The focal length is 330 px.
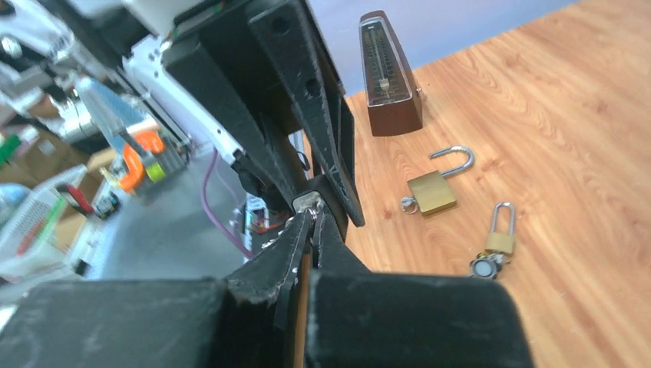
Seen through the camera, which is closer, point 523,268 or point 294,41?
point 294,41

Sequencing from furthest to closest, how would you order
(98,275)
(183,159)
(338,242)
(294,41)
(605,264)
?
(183,159) > (98,275) > (605,264) > (294,41) > (338,242)

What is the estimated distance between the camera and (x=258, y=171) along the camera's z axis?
466mm

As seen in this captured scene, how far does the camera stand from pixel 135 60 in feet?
1.414

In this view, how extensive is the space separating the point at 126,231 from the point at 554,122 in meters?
0.839

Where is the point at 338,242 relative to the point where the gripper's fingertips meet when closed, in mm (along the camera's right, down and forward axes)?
(11, 1, -45)

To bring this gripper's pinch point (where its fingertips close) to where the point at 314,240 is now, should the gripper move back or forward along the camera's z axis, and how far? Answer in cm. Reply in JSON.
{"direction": "back", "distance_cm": 4.1}

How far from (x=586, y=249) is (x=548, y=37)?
454 millimetres

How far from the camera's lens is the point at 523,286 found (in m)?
0.369

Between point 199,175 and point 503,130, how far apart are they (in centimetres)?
61.7

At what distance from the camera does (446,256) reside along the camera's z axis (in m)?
0.425

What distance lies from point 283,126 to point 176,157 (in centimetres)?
67.3

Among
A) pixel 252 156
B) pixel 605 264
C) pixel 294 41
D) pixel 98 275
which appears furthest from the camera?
pixel 98 275

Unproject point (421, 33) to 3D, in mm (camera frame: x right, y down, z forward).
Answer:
(215, -324, 712)

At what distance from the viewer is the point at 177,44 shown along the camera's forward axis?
0.485ft

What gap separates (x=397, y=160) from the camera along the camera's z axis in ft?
1.851

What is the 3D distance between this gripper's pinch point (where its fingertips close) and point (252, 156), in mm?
52

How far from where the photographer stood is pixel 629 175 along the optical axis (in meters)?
0.404

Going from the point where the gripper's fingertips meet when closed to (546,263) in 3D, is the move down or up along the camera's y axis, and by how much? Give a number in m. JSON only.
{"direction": "down", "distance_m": 0.075}

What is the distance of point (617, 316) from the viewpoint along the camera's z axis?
32.2 cm

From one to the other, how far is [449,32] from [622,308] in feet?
1.972

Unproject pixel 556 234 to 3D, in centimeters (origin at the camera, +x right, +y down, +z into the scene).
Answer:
(28.1, 6.3, 39.1)

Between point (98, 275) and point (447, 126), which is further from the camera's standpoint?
point (98, 275)

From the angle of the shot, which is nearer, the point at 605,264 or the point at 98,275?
the point at 605,264

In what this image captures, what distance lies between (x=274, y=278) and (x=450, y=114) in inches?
22.94

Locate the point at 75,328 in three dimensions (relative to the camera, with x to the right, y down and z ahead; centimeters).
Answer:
(-2.4, 1.4, 3.1)

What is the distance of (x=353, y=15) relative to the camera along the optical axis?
0.677m
